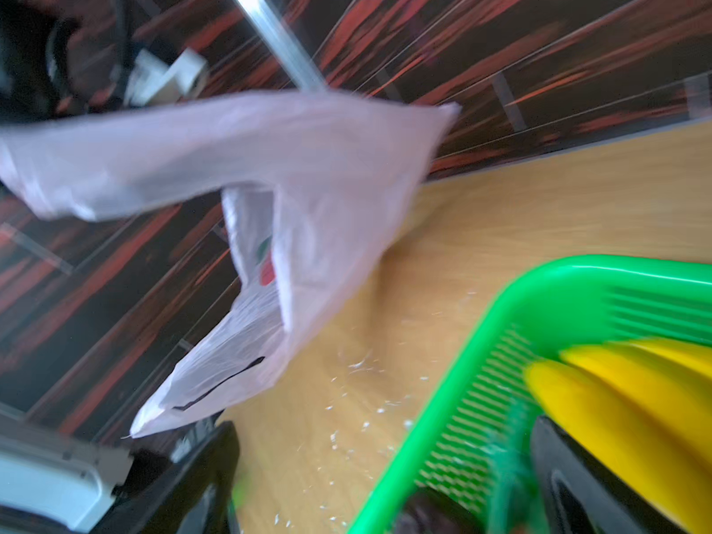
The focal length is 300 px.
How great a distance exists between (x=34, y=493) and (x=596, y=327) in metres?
0.586

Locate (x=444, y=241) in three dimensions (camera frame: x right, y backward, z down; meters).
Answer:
(0.166, -0.535, -0.044)

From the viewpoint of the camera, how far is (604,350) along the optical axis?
186 millimetres

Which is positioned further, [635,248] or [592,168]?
[592,168]

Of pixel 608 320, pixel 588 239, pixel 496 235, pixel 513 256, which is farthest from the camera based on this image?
pixel 496 235

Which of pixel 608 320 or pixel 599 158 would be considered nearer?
pixel 608 320

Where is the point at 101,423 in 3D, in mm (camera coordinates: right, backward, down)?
(-507, -654, 295)

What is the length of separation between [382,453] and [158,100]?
0.424m

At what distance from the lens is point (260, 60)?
751 mm

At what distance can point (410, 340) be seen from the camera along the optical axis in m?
0.435

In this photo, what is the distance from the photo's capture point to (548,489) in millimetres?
80

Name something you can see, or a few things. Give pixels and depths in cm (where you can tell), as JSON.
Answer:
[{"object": "bag", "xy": [325, 185]}, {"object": "bananas", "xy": [663, 392], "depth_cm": 14.0}]

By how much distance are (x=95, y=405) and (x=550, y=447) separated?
831 millimetres

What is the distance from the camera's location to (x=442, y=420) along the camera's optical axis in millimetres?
224

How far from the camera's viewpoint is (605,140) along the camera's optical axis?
44.0 cm

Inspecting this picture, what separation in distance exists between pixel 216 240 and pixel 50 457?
0.445 metres

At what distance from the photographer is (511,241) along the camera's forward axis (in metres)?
0.422

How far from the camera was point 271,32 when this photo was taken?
743 millimetres
